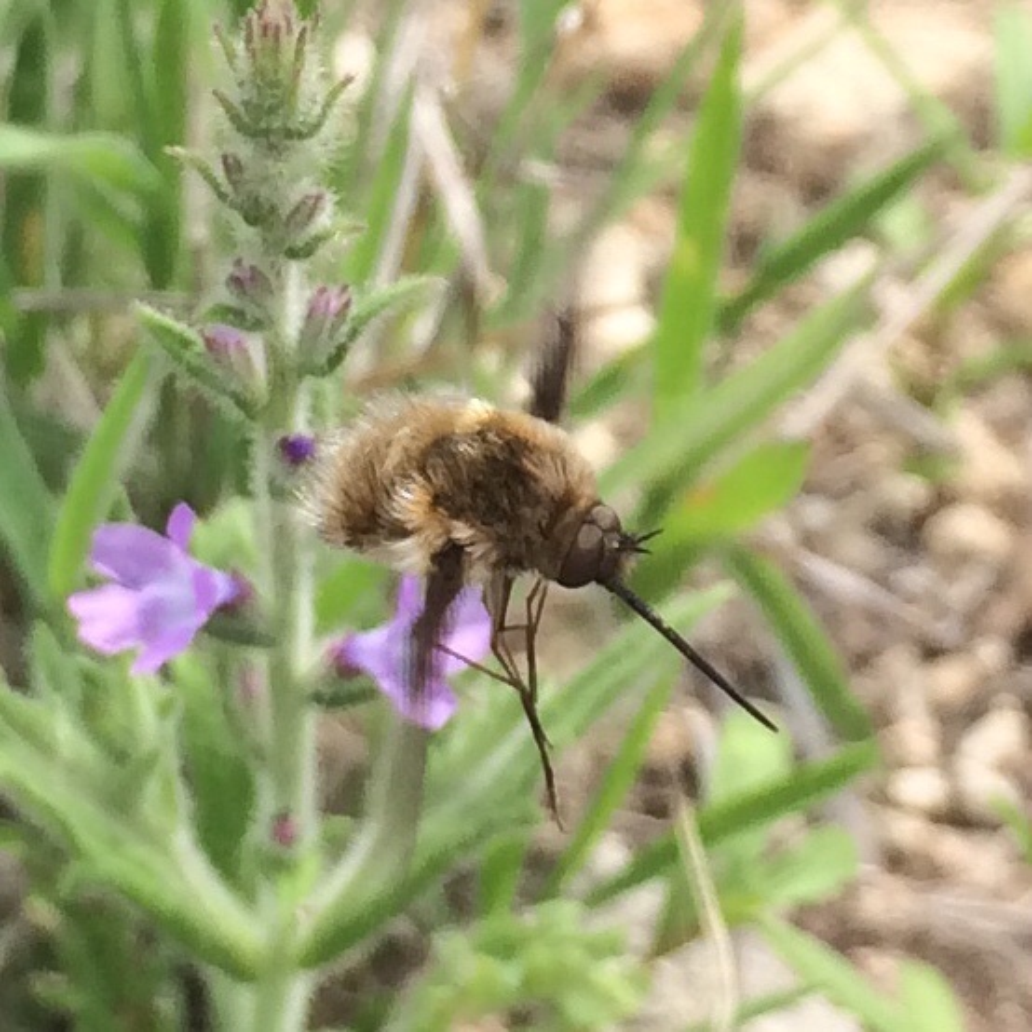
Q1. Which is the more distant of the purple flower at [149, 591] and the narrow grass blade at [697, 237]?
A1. the narrow grass blade

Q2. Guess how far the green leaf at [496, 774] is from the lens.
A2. about 94 millimetres

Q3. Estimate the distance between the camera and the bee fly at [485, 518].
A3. about 78 millimetres

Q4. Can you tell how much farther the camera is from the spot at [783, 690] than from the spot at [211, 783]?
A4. about 24 millimetres

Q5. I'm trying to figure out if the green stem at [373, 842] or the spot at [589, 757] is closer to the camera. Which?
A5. the green stem at [373, 842]

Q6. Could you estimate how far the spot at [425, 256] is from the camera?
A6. about 123 millimetres

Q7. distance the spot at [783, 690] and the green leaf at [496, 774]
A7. about 31 millimetres

